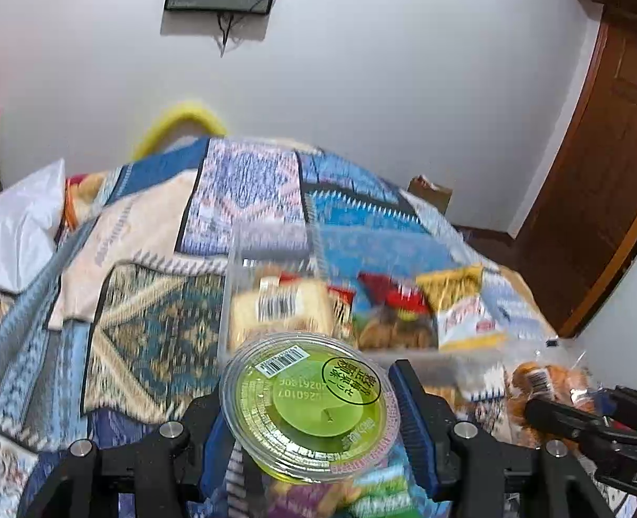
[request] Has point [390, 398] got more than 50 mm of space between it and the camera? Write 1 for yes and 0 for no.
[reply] 1
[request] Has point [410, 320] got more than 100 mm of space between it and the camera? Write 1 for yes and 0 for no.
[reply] 1
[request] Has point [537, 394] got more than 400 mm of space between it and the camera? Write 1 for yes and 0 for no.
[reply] 0
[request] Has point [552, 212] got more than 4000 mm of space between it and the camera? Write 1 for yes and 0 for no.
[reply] 0
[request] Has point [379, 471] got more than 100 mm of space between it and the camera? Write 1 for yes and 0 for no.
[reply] 1
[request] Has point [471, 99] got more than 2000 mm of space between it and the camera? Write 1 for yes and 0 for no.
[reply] 0
